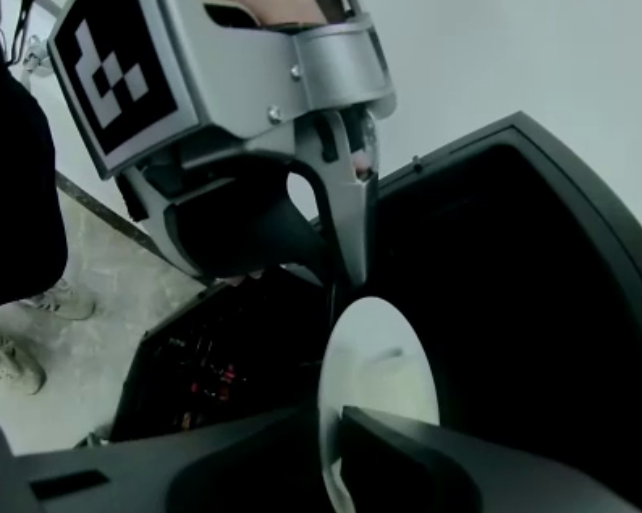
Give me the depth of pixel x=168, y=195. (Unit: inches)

about 3.4 inches

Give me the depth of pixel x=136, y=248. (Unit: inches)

about 31.9 inches

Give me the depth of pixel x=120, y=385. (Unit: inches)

about 23.4 inches

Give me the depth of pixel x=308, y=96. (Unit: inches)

about 3.1 inches

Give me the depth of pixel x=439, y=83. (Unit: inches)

about 15.3 inches

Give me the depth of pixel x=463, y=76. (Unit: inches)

about 14.5 inches

